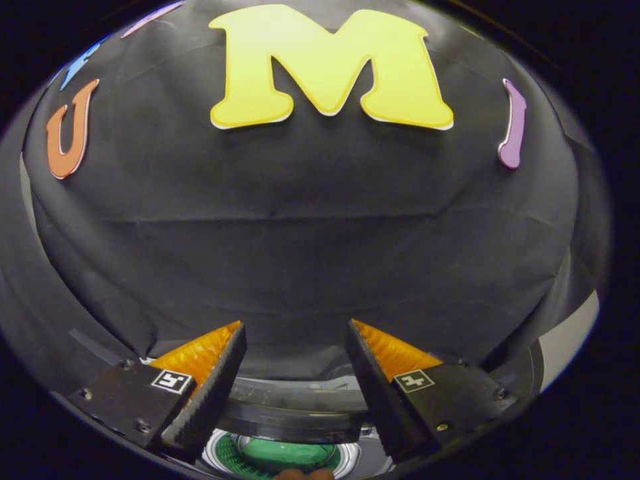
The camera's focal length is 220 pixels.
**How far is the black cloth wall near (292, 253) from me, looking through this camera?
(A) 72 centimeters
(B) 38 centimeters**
B

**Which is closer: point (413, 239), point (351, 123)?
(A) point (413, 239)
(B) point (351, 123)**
B

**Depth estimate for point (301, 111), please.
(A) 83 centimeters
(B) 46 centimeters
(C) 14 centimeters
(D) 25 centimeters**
D

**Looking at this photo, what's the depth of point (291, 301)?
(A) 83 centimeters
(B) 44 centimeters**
B

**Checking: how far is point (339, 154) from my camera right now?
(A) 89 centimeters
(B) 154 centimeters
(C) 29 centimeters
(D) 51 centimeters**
C

